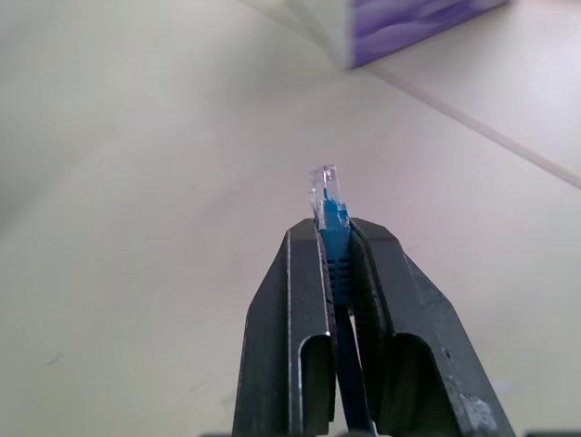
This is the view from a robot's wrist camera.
<question>Guess how far the point at (x=329, y=66) is from the lens.
(A) 11.6 centimeters (B) 52.2 centimeters (C) 24.6 centimeters</question>
<answer>(C) 24.6 centimeters</answer>
<question>From where the camera is, is the point at (x=393, y=90) the more distant one compared to the point at (x=331, y=247)?
(A) Yes (B) No</question>
<answer>(A) Yes</answer>
<question>What's the distance to the point at (x=441, y=93) from the camera position?
(A) 12.6 centimeters (B) 23.0 centimeters (C) 6.9 centimeters</question>
<answer>(B) 23.0 centimeters</answer>
<question>Which one is closer to the lens, the point at (x=292, y=23) or the point at (x=342, y=371), in this image?
(A) the point at (x=292, y=23) (B) the point at (x=342, y=371)</question>
<answer>(B) the point at (x=342, y=371)</answer>
